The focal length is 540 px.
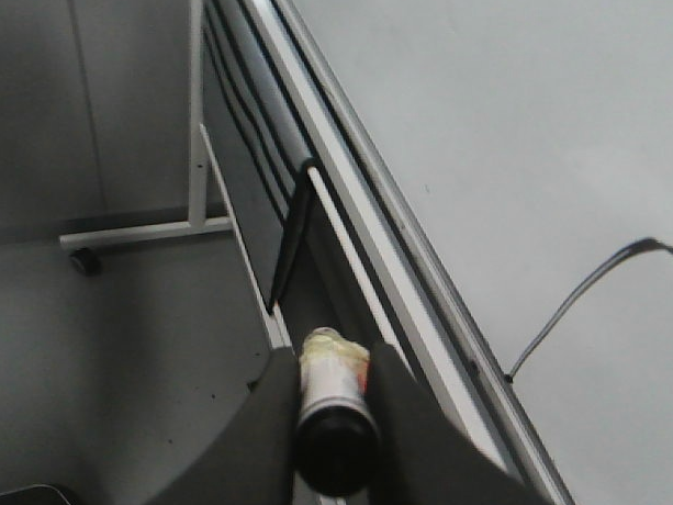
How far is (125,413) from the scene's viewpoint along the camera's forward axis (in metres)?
1.036

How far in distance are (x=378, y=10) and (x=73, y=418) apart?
3.124ft

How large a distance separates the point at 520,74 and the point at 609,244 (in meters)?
0.091

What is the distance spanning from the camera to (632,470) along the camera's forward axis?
0.238 m

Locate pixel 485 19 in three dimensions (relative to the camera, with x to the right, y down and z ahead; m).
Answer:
(0.076, -0.119, 0.273)

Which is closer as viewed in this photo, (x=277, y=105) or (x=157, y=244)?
(x=277, y=105)

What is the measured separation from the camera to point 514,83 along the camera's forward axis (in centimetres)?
26.3

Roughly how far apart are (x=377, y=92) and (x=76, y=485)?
2.939ft

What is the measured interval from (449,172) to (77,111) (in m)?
0.814

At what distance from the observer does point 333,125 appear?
1.587 feet

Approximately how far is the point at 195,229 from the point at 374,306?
2.930 ft

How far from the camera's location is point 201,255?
50.82 inches

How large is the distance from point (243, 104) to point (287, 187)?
0.165 metres

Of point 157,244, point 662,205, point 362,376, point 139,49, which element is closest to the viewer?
point 362,376

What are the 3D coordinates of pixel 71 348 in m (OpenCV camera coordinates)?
(-0.532, 0.193, 1.092)

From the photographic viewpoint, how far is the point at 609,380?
0.791 ft

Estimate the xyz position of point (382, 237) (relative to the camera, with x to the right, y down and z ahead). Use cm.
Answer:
(3.6, -1.1, 41.3)

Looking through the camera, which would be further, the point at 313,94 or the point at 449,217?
the point at 313,94

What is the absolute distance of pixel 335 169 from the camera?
465mm

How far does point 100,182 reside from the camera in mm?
1080

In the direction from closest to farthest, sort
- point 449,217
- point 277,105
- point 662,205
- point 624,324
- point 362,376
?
point 362,376 < point 662,205 < point 624,324 < point 449,217 < point 277,105

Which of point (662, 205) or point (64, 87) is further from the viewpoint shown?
point (64, 87)

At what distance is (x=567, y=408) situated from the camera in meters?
0.267
